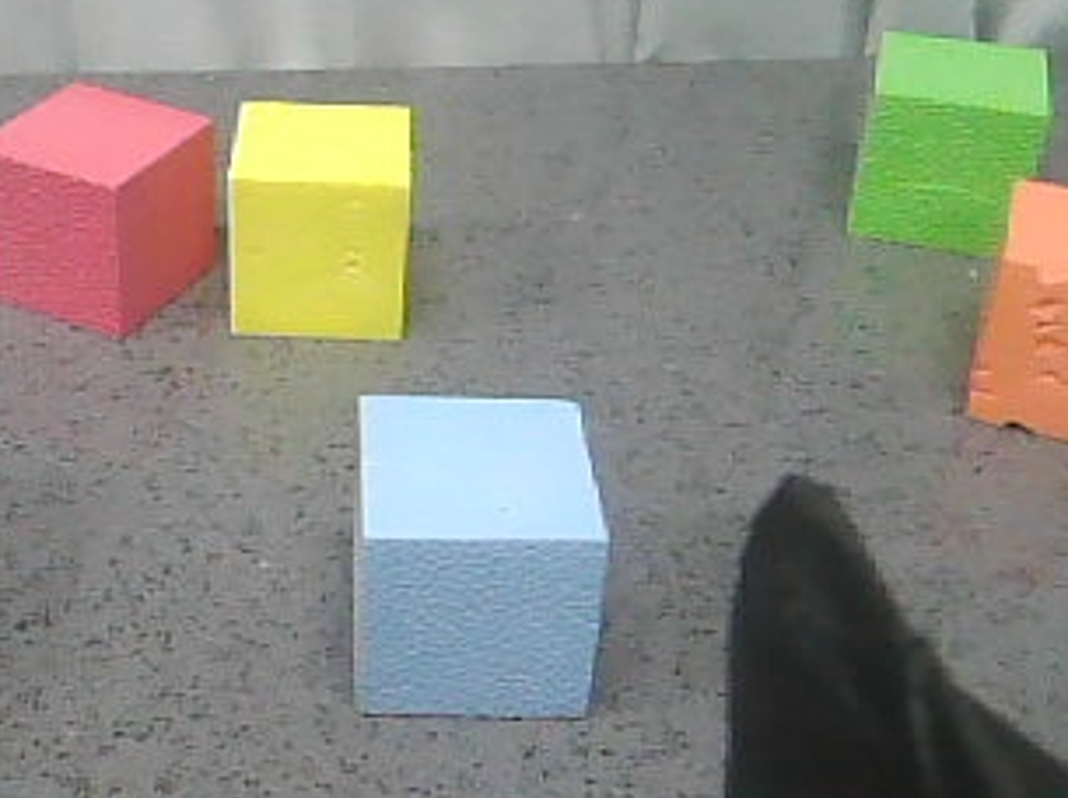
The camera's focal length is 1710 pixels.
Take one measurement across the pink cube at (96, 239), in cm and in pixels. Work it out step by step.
True size ≈ 8.8 cm
Edges: (96, 89), (96, 327)
Size in the image = 327 − 89 = 238 px
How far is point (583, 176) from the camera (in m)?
0.699
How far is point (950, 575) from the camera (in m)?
0.491
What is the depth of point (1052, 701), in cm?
45.0
